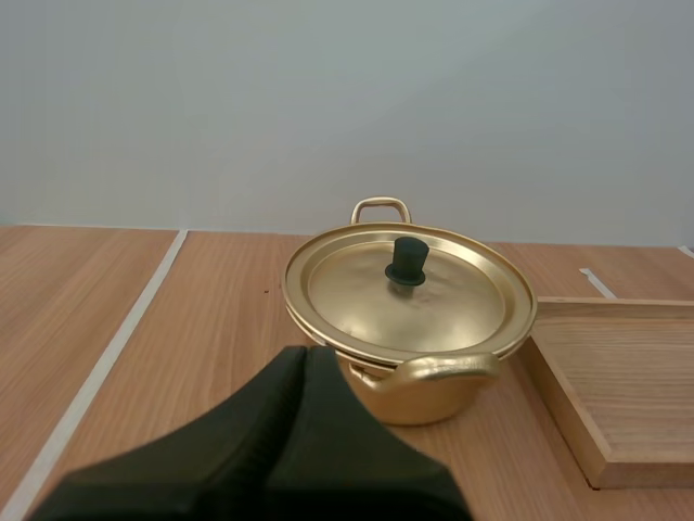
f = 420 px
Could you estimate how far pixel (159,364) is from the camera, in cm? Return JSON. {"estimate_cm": 30.2}
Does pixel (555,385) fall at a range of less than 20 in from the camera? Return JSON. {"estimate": true}
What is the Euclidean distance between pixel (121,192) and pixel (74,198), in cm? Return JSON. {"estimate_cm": 5.3}
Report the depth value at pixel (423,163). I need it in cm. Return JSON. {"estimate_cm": 45.2}
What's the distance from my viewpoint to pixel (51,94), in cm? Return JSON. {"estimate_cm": 39.6}
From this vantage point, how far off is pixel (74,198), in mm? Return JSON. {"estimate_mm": 452}
